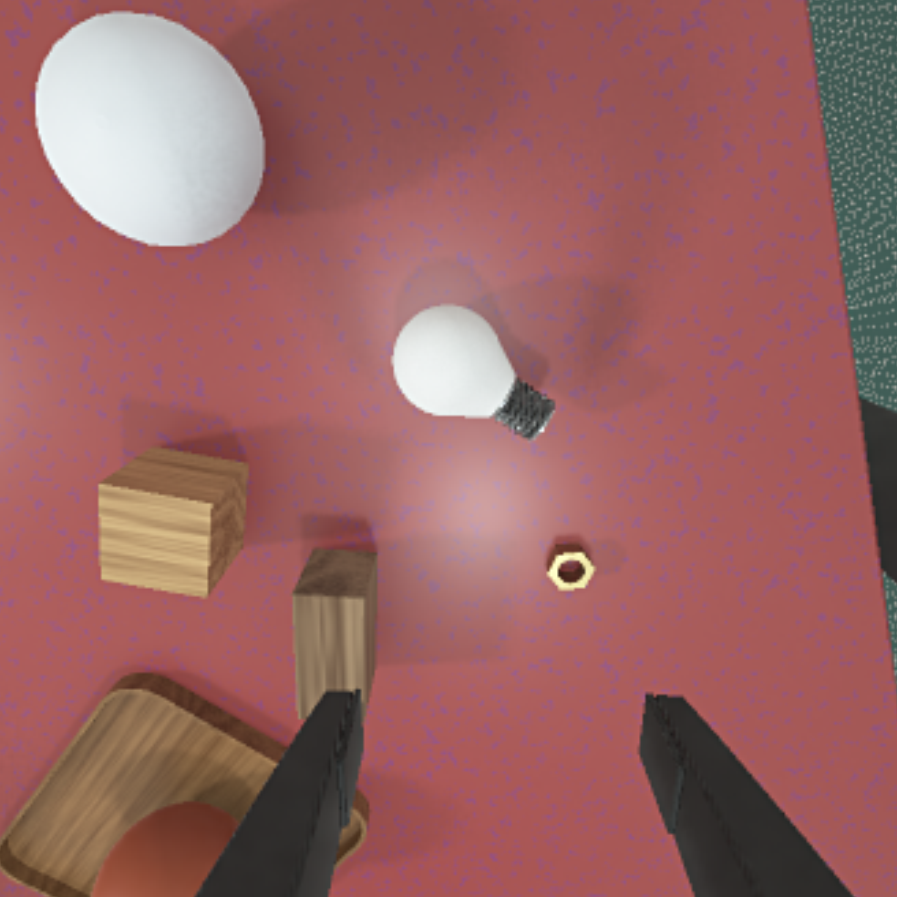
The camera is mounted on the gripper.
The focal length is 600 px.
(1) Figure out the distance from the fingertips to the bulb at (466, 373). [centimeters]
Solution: 9.9cm
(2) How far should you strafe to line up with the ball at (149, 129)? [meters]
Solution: left: 0.085m
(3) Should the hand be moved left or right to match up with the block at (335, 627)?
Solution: left
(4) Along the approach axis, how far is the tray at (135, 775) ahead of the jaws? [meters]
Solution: 0.116m
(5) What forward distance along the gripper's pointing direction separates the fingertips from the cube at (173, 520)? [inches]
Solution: 2.9in
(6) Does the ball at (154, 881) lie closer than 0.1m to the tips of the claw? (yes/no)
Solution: no
